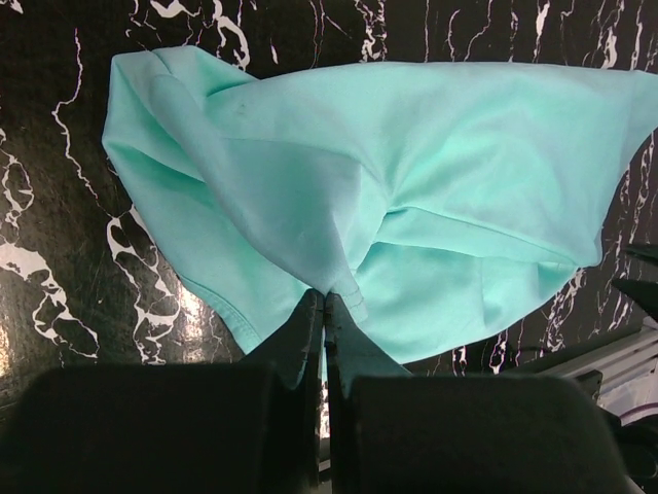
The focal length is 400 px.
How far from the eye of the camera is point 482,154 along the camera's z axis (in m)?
0.315

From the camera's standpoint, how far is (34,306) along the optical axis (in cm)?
20.9

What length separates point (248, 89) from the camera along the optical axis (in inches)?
8.74

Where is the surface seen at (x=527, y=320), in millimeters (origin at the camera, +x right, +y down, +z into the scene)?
(225, 79, 453)

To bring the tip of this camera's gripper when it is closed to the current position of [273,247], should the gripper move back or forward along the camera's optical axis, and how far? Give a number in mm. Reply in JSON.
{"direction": "forward", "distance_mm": 32}

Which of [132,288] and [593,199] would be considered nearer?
[132,288]

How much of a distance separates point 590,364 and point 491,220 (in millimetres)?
378

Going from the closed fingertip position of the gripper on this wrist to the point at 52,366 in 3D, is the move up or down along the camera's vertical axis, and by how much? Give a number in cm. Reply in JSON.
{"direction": "down", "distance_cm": 4.5}

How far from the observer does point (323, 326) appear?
0.110 metres

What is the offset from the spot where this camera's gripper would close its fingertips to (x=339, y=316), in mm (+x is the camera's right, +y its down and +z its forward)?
(5, -1, -35)

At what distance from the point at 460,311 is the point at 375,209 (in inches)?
5.04

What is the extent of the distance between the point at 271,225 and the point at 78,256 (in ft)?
0.366

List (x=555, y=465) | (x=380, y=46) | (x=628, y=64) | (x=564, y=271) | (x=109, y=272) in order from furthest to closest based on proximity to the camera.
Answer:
1. (x=628, y=64)
2. (x=564, y=271)
3. (x=380, y=46)
4. (x=109, y=272)
5. (x=555, y=465)

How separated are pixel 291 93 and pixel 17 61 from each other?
0.430 feet

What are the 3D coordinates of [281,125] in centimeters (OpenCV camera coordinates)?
(-2.8, -7.1, 22.7)

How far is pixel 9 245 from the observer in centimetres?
19.8

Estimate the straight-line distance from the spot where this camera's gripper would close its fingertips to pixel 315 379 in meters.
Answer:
0.071

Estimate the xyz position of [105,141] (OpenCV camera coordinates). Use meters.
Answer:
(-0.113, -0.055, 0.200)

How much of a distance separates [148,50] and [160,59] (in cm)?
1.3

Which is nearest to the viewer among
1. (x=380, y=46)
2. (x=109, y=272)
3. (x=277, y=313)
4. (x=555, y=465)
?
(x=555, y=465)

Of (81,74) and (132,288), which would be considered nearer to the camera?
(81,74)

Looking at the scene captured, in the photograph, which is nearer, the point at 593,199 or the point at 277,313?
the point at 277,313

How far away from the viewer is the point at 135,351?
9.47 inches

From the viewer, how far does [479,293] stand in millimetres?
337

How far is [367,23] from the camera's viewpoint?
27.1 cm

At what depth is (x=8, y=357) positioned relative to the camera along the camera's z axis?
20.8cm

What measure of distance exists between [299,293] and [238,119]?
4.44 inches
